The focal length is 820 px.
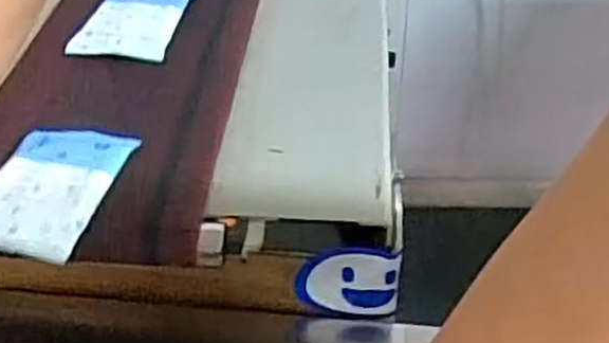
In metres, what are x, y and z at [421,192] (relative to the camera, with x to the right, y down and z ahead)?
(0.247, 0.044, 1.789)

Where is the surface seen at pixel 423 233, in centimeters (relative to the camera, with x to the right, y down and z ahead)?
(25.3, 13.3, 179.8)

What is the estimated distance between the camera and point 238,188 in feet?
1.860

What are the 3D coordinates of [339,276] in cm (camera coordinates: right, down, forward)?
(2.4, 7.2, 57.2)

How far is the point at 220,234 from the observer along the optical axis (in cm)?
53.5

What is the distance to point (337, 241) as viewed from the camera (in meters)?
0.553

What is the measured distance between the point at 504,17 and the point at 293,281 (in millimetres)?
1188

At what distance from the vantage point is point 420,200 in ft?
5.911

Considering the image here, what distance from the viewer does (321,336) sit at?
23.66 inches

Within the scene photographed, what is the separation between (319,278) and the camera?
0.575 m

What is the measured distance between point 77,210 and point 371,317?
219 mm

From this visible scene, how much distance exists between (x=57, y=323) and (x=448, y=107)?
3.996 feet

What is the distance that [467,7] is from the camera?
1597 mm

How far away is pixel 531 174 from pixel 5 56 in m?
1.430

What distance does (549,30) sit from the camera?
166.6cm

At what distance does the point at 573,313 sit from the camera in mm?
279
